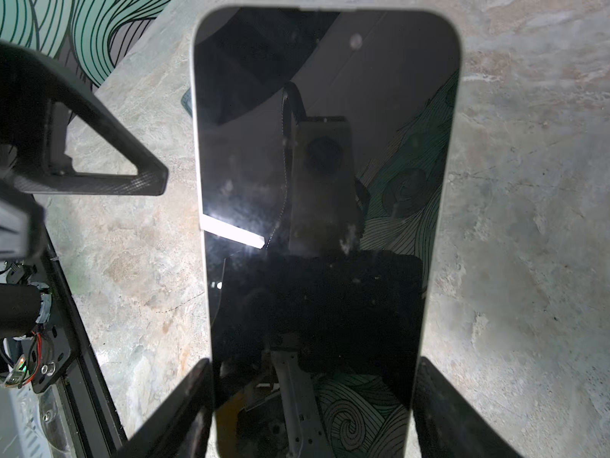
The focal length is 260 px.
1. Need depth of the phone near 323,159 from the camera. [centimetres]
7.3 cm
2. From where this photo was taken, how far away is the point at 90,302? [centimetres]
35.0 cm
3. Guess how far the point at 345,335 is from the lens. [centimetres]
8.6 cm
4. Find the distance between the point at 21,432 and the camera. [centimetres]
32.7 cm
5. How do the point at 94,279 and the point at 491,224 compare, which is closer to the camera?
The point at 491,224
